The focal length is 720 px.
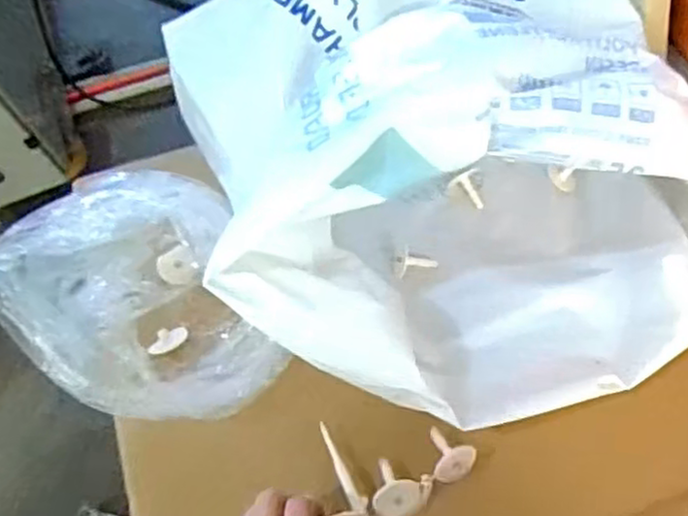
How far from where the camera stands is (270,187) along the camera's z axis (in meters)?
0.492

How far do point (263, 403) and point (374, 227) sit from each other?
191 millimetres

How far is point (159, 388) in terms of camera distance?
56.2 centimetres

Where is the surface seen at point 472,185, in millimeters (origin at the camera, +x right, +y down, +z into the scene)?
(124, -68, 673)

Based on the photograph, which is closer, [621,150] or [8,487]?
[621,150]

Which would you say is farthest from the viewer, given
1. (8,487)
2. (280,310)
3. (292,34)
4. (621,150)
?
(8,487)

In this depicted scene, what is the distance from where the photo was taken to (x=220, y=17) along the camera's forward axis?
1.918 ft

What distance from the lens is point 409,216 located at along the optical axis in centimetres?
66.6

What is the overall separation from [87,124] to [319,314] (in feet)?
4.277

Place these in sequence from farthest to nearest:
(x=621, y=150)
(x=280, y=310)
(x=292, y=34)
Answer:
(x=292, y=34) → (x=280, y=310) → (x=621, y=150)

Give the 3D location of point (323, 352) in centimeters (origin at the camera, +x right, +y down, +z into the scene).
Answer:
(-1.0, 6.5, 49.5)

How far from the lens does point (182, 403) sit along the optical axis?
0.561 m

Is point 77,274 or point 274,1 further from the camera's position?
point 77,274

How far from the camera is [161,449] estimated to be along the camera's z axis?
55.8 cm

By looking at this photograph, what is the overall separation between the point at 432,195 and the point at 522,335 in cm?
16.4

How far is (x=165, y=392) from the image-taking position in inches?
22.12

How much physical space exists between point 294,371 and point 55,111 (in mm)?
1073

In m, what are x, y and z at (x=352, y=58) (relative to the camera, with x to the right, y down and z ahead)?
(0.009, -0.126, 0.470)

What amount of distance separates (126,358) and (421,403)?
21.4 centimetres

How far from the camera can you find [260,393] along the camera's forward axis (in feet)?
1.841

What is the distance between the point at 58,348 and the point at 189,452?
0.115m

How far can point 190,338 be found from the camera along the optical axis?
0.622 meters

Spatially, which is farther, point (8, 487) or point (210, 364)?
point (8, 487)
